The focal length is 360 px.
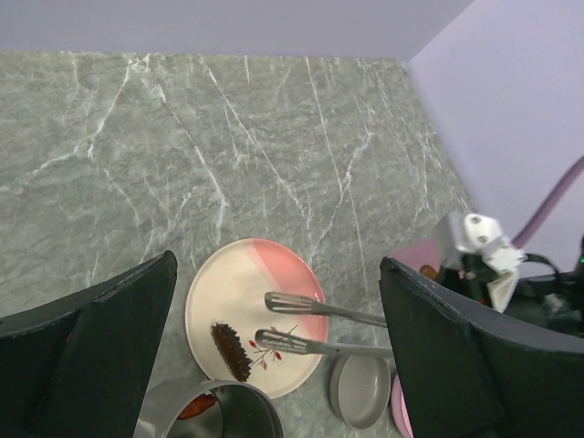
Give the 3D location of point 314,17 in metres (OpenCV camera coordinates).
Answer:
(0.043, -0.368, 0.641)

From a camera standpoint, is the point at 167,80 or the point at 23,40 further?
the point at 167,80

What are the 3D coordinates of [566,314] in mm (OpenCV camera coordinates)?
(214, 72, 275)

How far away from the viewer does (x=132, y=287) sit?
4.32 inches

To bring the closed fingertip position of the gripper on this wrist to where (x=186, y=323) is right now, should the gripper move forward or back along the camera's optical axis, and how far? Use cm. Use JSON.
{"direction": "forward", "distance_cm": 27.4}

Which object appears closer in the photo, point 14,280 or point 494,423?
point 494,423

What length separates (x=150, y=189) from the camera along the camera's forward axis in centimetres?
47.2

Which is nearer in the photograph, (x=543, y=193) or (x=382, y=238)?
(x=382, y=238)

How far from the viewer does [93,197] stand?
43.2 cm

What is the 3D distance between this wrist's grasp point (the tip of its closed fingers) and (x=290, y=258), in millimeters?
386

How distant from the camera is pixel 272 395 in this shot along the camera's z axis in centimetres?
44.7

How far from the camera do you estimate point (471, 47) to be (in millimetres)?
837

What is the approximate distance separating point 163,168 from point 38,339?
0.451 m

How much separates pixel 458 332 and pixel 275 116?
0.597 m

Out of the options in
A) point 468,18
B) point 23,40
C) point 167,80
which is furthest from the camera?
point 468,18

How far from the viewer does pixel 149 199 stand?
46.6 centimetres

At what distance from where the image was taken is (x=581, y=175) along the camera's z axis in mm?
739

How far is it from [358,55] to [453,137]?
0.330m

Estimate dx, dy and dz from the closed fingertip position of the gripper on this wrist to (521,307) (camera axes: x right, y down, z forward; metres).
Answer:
(0.192, 0.052, 0.136)

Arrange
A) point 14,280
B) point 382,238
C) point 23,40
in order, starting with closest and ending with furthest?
point 14,280
point 23,40
point 382,238

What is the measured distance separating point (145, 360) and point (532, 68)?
0.931 metres

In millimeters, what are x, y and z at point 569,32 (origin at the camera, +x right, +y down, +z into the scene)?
(549, -372, 698)

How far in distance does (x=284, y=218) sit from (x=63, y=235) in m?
0.298

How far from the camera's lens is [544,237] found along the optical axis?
2.685ft

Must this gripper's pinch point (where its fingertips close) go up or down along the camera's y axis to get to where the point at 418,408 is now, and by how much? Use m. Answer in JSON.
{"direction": "down", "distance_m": 0.037}

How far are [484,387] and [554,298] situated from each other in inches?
10.82

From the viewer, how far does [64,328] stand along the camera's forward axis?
7.7cm
